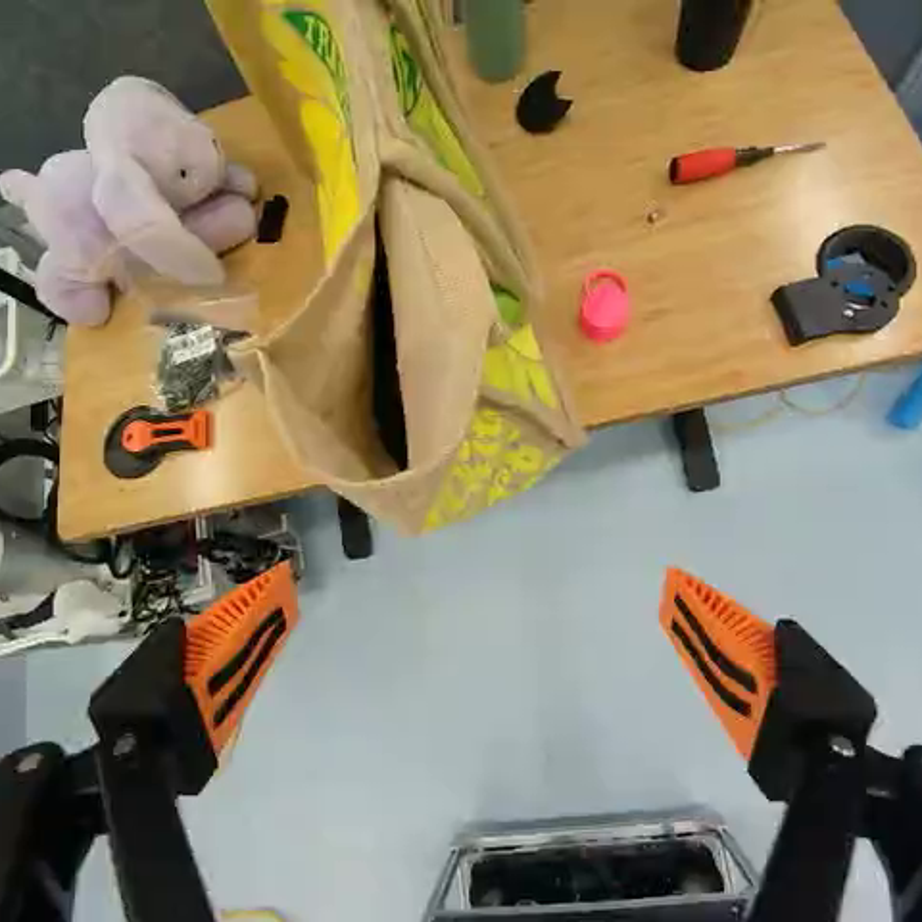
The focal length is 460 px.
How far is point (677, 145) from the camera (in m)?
0.52
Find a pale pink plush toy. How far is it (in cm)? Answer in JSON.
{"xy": [154, 193], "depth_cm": 47.5}
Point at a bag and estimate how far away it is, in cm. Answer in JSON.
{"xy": [413, 317], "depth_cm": 23.5}
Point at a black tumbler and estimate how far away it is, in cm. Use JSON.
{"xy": [709, 29], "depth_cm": 49.5}
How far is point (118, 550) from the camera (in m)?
0.83
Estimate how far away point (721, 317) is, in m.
0.47
